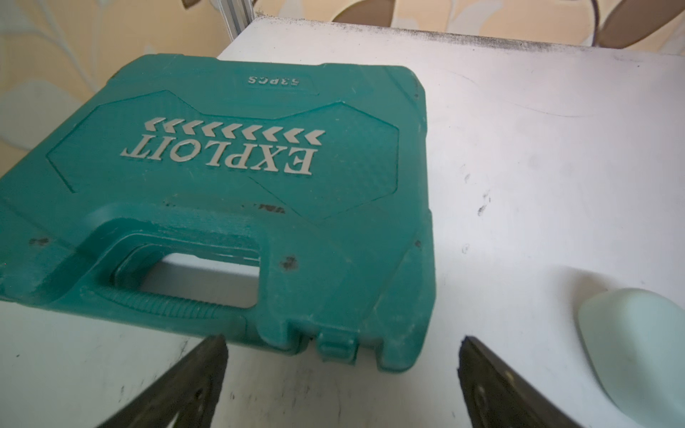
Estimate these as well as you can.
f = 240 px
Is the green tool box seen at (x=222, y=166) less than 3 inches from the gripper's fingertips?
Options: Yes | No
No

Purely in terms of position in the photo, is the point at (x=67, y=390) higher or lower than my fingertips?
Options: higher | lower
lower

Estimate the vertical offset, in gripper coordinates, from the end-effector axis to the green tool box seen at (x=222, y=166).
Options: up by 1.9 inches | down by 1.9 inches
up by 1.9 inches

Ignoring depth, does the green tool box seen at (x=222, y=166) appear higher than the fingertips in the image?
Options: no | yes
yes

